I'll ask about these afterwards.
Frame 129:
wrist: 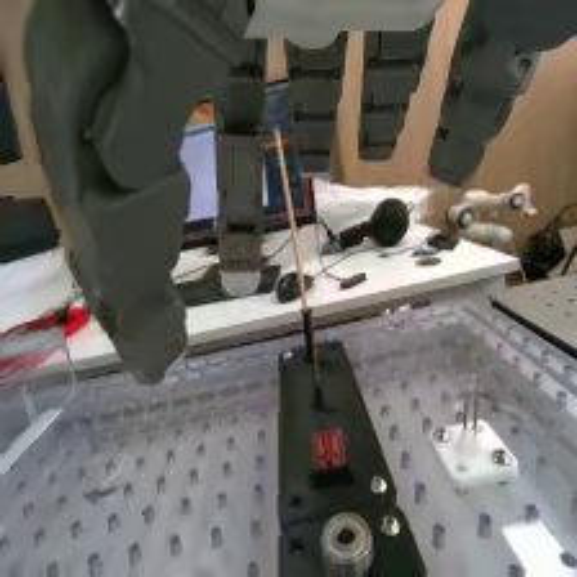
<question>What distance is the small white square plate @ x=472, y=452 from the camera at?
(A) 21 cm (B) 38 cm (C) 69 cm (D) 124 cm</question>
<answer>A</answer>
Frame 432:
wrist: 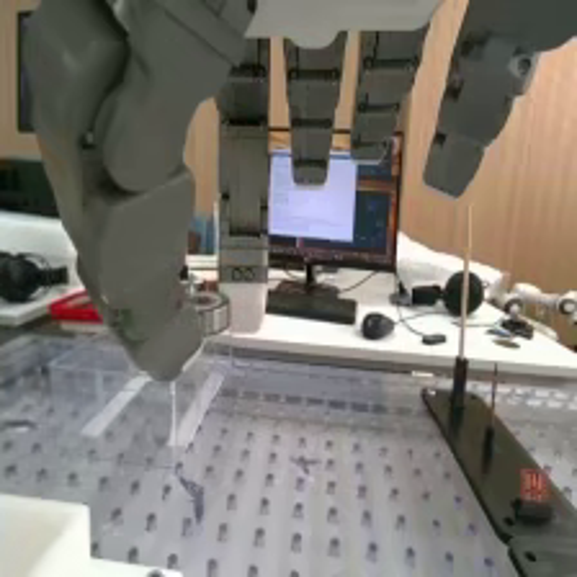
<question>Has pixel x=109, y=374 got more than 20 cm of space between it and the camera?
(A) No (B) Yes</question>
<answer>B</answer>
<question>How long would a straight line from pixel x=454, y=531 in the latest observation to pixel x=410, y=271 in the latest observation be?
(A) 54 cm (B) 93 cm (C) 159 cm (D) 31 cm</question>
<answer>B</answer>
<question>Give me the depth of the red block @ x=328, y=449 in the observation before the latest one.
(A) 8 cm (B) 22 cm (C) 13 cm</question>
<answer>B</answer>
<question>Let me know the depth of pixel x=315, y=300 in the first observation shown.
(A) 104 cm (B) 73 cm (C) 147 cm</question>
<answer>B</answer>
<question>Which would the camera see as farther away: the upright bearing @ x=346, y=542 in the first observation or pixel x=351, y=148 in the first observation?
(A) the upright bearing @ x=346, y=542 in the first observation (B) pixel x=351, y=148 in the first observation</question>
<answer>B</answer>
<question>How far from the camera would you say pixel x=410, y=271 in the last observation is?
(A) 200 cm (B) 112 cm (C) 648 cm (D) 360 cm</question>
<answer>B</answer>
